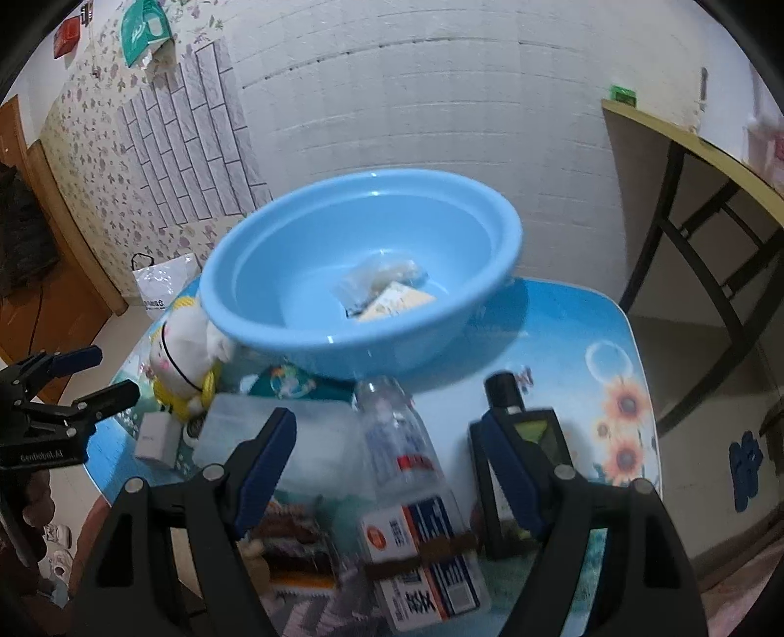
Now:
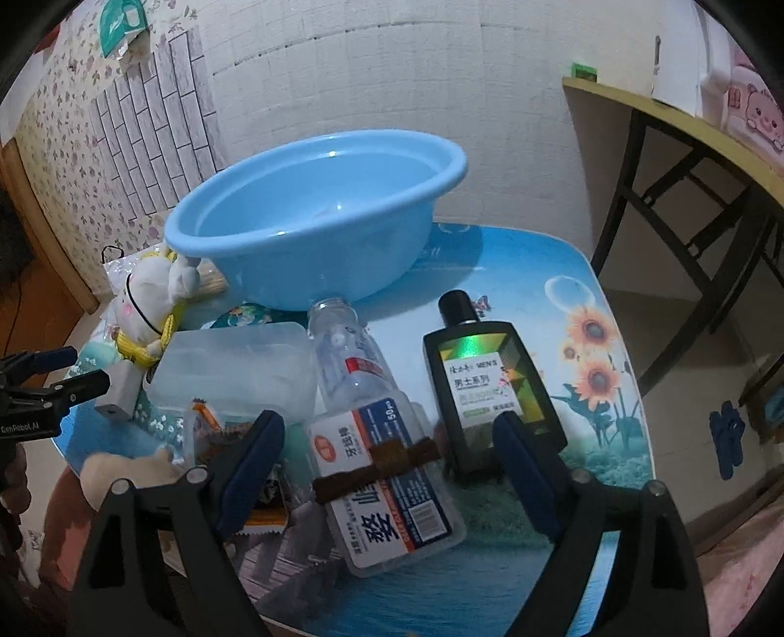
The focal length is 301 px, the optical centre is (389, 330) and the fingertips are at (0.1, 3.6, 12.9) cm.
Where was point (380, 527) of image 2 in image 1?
[421, 601]
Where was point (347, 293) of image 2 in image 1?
[394, 368]
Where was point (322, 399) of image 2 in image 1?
[371, 482]
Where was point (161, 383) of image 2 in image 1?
[204, 445]
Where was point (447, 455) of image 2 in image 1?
[480, 532]
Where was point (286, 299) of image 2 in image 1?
[331, 371]
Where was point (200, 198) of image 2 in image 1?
[234, 244]
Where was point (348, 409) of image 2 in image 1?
[397, 503]
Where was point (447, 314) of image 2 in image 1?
[492, 396]
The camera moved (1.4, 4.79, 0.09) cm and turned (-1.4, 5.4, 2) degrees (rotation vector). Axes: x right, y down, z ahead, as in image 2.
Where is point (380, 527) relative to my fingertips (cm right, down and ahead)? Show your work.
In image 1: (421, 601)
Lens distortion: too large to triangulate
Estimated depth ≈ 10.4 cm
Right of the camera ≈ -0.3 cm
Down from the camera ≈ 8.0 cm
From the fingertips = (right, down, depth) − fingertips = (-0.3, 8.0, 10.4) − (0.1, 3.6, 12.9) = (-0.4, 4.4, -2.5) cm
Between the fingers? no
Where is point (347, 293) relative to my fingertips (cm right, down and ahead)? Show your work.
In image 1: (394, 368)
Lens distortion: small
Without the rotation = (394, 368) rotated by (1.4, -5.4, -2) degrees = (367, 361)
Disparity in y = 361 − 293 = 68 px
Pixels from centre = 361 − 330 = 31 px
Depth = (focal length × move down − pixels from centre × move ahead) / disparity = (301 × 4.79 − 31 × 0.09) / 68 = (1441.79 − 2.79) / 68 = 1439 / 68 = 21.2 cm
Right of the camera = (x − centre x) × depth / focal length = (347 − 389) × 21.2 / 301 = -3.0 cm
Down from the camera = (y − centre y) × depth / focal length = (293 − 330) × 21.2 / 301 = -2.6 cm
From the fingertips = (right, down, depth) − fingertips = (-3.0, -2.6, 21.2) − (0.1, 3.6, 12.9) = (-3.1, -6.2, 8.3) cm
Between the fingers? no
